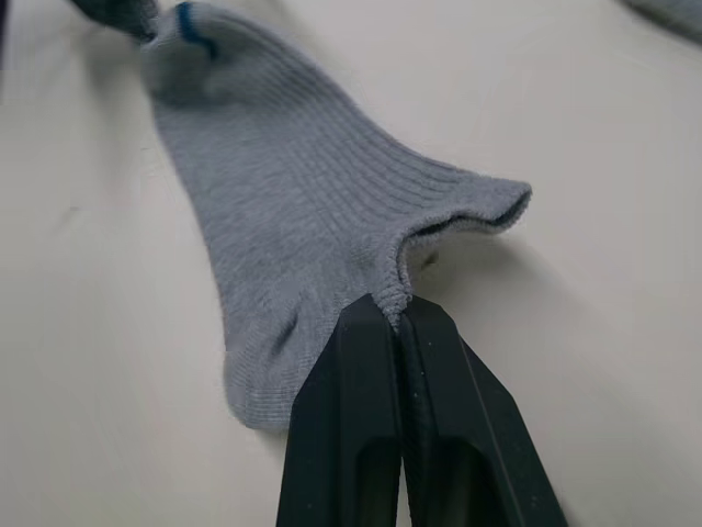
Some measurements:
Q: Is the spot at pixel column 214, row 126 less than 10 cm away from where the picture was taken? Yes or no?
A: no
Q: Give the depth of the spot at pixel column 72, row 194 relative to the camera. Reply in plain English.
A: 18.5 cm from the camera.
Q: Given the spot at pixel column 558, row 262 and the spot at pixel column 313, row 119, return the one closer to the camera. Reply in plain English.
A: The nearer one is the spot at pixel column 558, row 262.
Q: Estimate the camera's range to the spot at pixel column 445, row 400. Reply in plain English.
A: I'd estimate 6.1 cm.
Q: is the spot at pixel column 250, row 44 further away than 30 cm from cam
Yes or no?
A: no
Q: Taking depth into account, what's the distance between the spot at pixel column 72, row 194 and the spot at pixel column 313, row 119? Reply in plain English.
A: It's about 11.1 cm.
